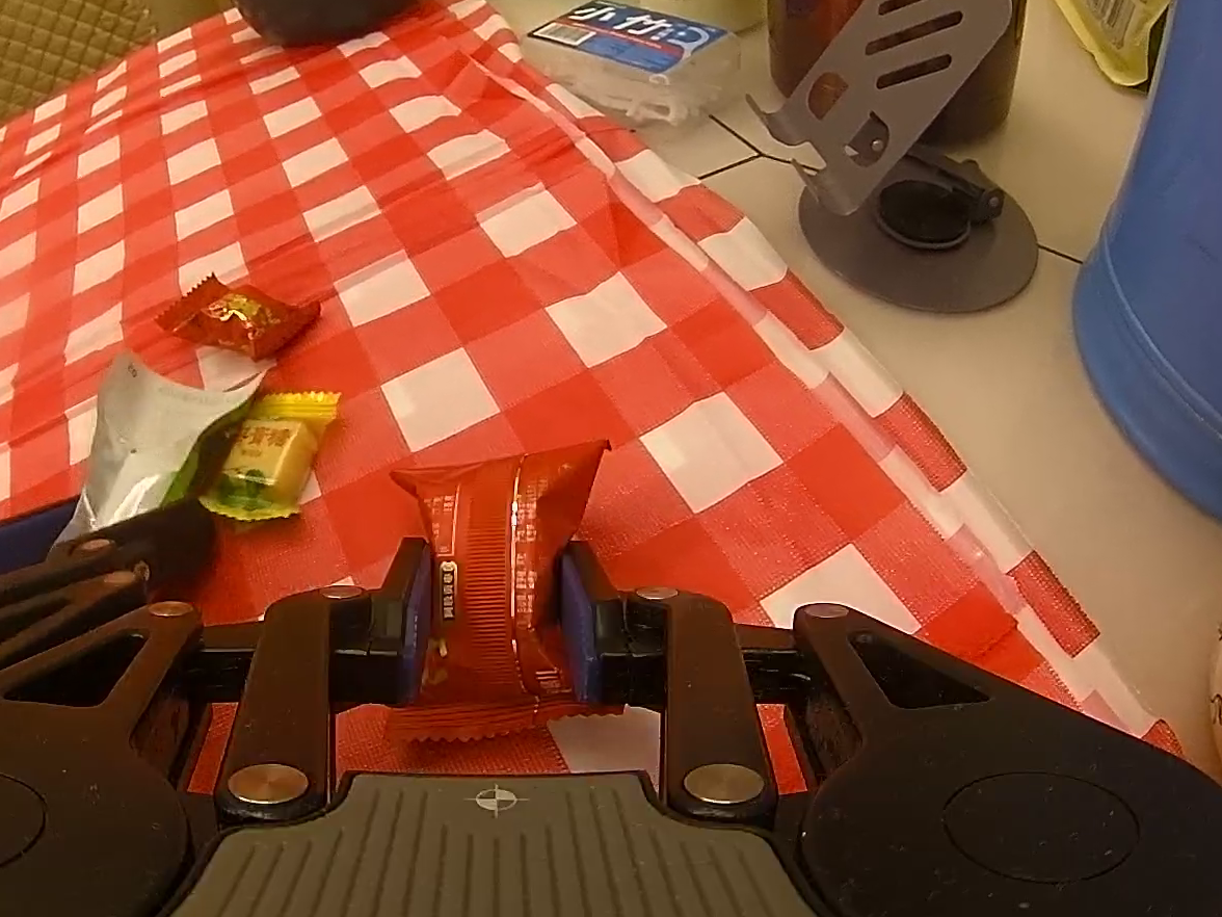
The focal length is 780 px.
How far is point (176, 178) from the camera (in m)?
0.355
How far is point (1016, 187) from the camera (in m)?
0.243
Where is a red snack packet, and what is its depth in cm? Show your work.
Position in the image: (499, 519)
Opposite edges: (496, 735), (500, 459)
Size in the image = sqrt((500 - 496)**2 + (735 - 459)**2) = 276 px
Actual size ~ 5.0 cm
Distance = focal length * actual size / size in the image = 780 * 5.0 / 276 = 14.1 cm
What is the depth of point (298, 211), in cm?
30.5
